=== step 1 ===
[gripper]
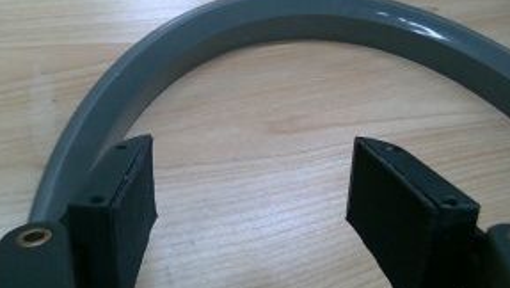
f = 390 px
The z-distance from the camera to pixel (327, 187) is 0.159 m.
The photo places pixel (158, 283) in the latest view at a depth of 0.123 m.
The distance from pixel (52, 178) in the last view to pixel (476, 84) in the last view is 0.205 m.
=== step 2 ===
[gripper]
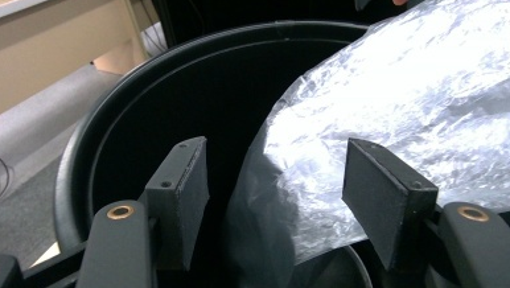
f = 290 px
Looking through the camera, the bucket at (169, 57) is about 0.220 m away.
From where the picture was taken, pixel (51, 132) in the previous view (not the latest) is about 0.139 m away.
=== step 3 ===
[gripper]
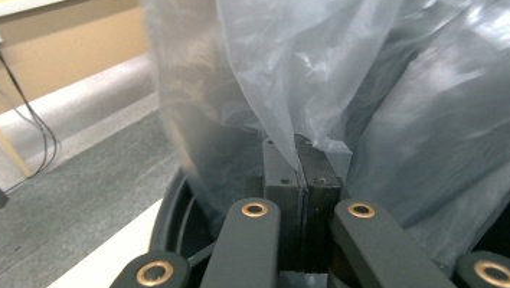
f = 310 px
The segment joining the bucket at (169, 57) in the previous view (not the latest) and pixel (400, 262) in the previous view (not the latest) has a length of 0.203 m.
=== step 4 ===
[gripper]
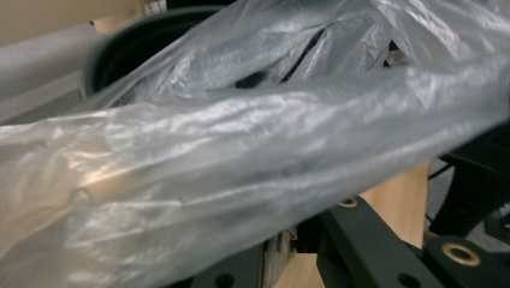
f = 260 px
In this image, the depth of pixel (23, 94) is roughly 1.511 m.
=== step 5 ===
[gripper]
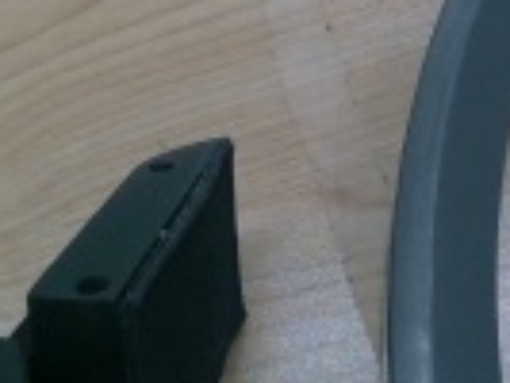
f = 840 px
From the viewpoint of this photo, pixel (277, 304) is 0.109 m away.
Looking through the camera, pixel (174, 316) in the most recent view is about 0.076 m away.
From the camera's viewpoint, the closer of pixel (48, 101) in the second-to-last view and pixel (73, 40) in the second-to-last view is pixel (48, 101) in the second-to-last view.
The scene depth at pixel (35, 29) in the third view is 1.261 m.
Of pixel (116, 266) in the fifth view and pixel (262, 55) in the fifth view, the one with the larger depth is pixel (262, 55) in the fifth view.
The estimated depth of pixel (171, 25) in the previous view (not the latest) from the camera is 0.262 m.
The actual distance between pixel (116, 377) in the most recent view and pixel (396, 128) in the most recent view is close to 0.064 m.
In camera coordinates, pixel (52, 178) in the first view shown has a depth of 0.103 m.
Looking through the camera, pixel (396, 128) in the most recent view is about 0.119 m away.
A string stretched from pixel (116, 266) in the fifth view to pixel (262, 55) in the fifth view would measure 0.064 m.
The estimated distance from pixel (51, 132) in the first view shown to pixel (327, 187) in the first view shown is 0.110 m.
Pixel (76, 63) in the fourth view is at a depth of 1.787 m.
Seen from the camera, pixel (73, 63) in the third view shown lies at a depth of 1.432 m.
